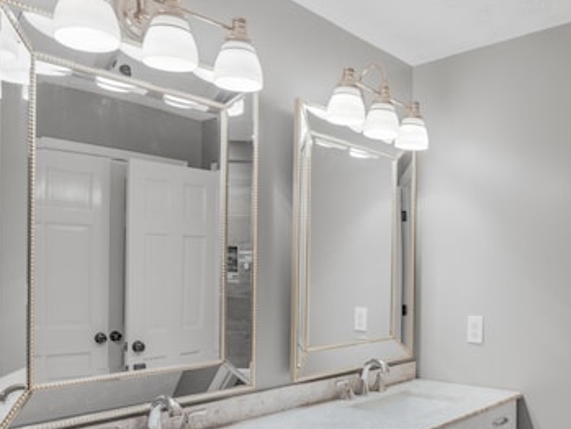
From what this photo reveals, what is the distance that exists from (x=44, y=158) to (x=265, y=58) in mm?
912

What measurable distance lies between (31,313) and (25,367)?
0.13 metres

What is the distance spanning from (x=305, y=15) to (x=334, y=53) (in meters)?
0.20

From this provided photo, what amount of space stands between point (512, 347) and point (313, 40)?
1505 millimetres

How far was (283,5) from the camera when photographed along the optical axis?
2246mm

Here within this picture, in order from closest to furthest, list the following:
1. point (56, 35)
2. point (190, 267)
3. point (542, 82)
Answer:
point (56, 35)
point (190, 267)
point (542, 82)

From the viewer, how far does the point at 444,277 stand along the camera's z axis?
2.58 meters

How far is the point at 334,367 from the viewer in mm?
2245

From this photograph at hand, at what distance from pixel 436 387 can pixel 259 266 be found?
103 centimetres

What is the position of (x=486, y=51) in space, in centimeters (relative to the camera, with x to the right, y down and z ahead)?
(90, -72, 254)

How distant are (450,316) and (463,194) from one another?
1.85 ft

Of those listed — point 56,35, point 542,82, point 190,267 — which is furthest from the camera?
point 542,82

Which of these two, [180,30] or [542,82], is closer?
[180,30]

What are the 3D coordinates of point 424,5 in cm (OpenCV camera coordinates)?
(54, -79, 225)

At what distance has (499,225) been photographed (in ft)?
7.88

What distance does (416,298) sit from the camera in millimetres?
2677

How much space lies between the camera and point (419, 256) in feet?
8.80

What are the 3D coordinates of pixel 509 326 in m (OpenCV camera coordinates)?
(0.96, 0.48, 2.32)

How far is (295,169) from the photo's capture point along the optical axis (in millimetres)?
2168

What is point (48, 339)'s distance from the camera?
1526 mm

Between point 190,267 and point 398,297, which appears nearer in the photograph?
point 190,267

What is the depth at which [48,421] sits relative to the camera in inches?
59.1

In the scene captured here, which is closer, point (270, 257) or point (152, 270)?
point (152, 270)
